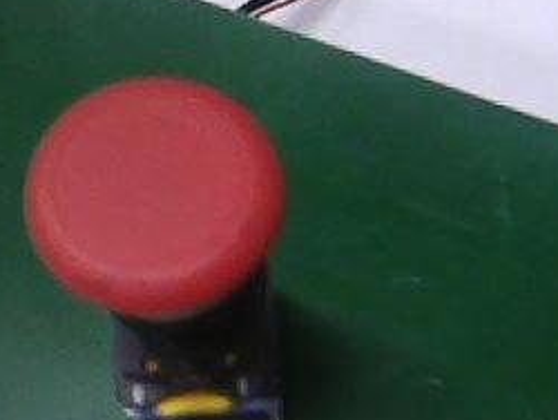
The true width of the red button seen at (157, 177) is 4 centimeters.
The camera depth at the red button seen at (157, 177) is 16 centimeters.
